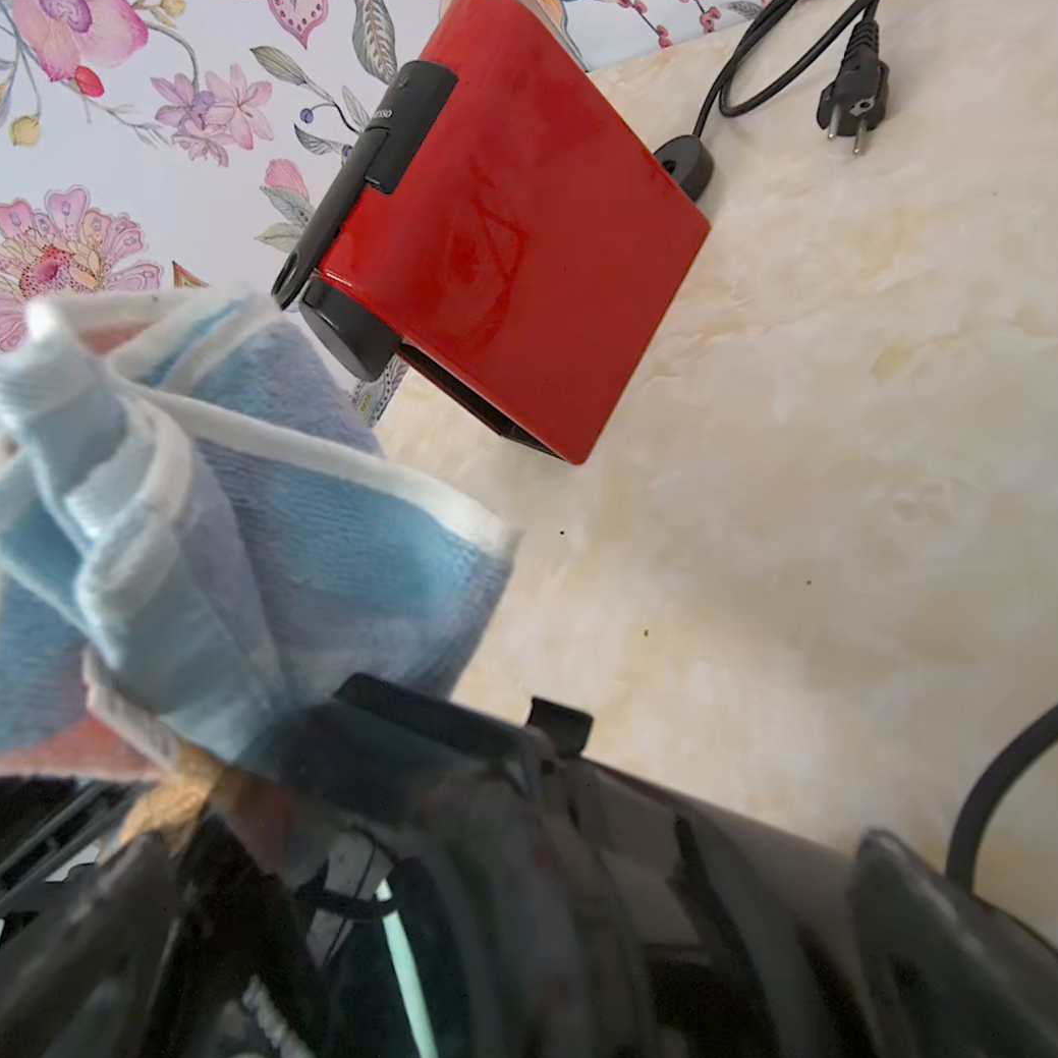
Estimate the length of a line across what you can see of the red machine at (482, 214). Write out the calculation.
Physical size ≈ 21.0 cm
Edge pixels: (356, 143), (662, 315)
Apparent size = √((662 − 356)² + (315 − 143)²) = 351 px
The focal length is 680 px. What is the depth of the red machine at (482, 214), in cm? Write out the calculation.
Distance from the camera = focal length × physical size / apparent size = 680 × 21.0 / 351 = 40.7 cm
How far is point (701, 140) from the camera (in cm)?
51.0
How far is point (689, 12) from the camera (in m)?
0.603
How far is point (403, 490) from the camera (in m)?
0.113
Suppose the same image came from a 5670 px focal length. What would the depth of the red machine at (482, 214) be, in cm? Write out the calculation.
Distance from the camera = focal length × physical size / apparent size = 5670 × 21.0 / 351 = 339.2 cm
